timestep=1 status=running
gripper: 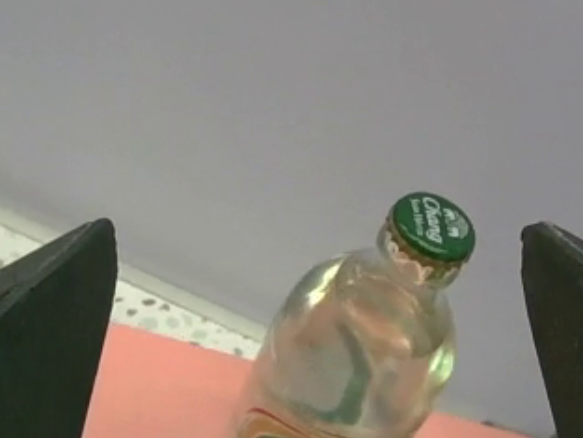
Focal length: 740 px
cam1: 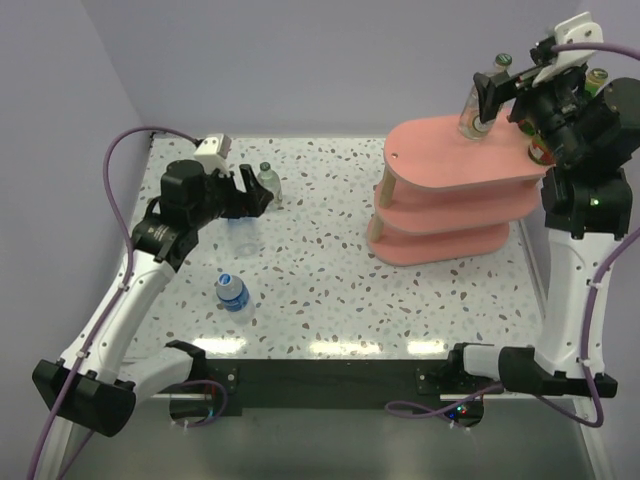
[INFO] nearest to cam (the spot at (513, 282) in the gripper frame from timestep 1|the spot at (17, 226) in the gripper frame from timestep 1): The spot at (513, 282) in the gripper frame from timestep 1.
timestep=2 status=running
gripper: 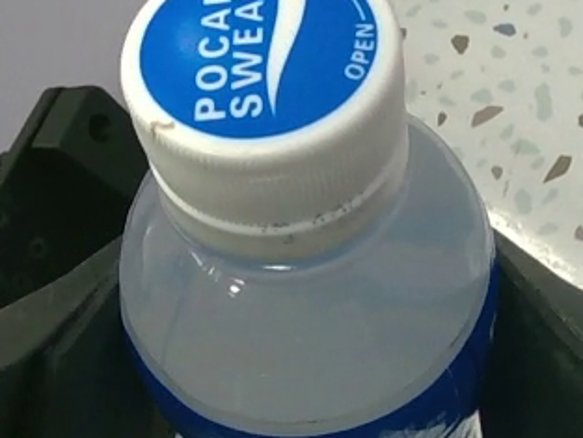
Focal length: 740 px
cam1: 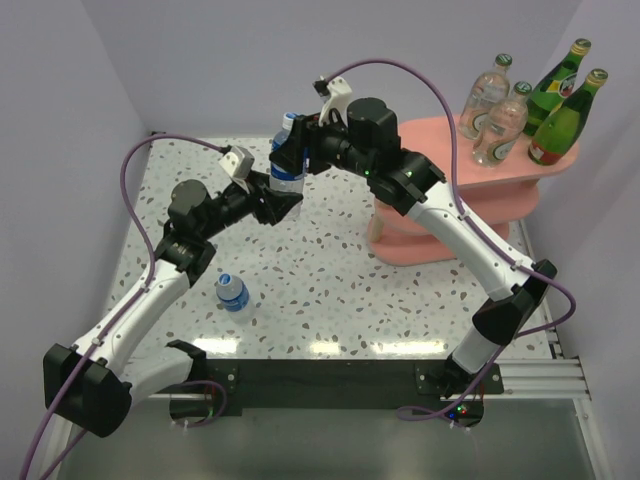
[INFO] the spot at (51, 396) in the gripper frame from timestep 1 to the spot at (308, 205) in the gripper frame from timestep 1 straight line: 24.0 inches.
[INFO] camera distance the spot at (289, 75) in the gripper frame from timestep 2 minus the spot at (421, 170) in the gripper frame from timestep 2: -1.0 inches.
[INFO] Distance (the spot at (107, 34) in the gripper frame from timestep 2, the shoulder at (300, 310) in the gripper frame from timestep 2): 25.3 inches.
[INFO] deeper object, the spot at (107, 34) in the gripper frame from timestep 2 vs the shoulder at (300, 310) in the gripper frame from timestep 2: The spot at (107, 34) in the gripper frame from timestep 2.
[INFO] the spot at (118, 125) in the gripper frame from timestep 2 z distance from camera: 7.8 inches.
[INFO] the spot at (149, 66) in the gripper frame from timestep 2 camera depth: 3.2 inches.
